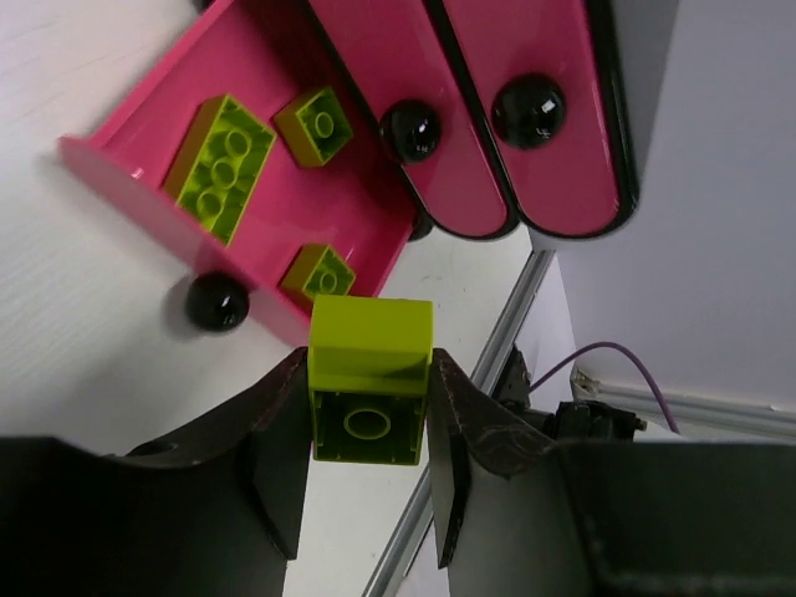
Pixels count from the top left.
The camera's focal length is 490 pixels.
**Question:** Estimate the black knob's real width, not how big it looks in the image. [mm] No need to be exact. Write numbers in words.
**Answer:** Twenty-eight millimetres.

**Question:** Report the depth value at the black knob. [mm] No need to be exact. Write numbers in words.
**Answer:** Two hundred twenty-two millimetres.

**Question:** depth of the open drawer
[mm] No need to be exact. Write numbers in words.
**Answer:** One hundred seventy-three millimetres.

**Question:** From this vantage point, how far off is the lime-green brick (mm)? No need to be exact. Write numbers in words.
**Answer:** One hundred twenty-eight millimetres.

